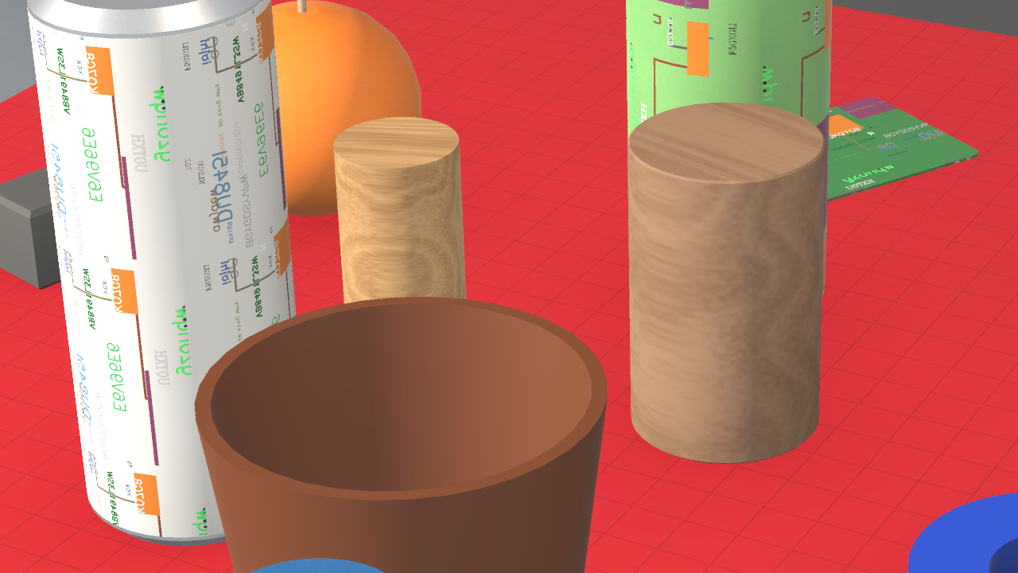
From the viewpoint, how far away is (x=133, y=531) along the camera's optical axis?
0.615 meters

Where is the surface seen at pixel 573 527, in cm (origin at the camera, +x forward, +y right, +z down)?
(49.0, 1.2, 4.5)

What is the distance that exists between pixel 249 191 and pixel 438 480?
8.5cm

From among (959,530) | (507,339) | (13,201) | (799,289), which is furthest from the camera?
(13,201)

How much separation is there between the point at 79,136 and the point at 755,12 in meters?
0.180

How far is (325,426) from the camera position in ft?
1.746

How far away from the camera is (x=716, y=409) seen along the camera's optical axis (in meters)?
0.636

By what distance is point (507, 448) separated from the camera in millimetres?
532

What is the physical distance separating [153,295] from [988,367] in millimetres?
226

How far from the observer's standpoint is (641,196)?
624mm

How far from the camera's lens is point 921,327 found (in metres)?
0.703

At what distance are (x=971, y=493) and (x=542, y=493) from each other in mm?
186

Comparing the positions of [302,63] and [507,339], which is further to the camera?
[302,63]

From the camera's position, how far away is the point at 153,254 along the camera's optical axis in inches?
22.79

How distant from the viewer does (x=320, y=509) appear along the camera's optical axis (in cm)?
46.6

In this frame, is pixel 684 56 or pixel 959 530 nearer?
pixel 959 530

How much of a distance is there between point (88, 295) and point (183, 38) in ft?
0.224

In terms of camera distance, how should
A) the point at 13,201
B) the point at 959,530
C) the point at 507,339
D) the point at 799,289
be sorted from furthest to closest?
1. the point at 13,201
2. the point at 799,289
3. the point at 959,530
4. the point at 507,339

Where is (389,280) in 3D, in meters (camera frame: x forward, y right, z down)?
(0.611, -0.028, -0.001)

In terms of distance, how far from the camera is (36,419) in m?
0.674

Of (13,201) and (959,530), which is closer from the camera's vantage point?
(959,530)

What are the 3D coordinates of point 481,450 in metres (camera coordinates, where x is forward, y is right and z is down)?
(0.536, -0.006, 0.033)

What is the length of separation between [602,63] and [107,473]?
0.313 m
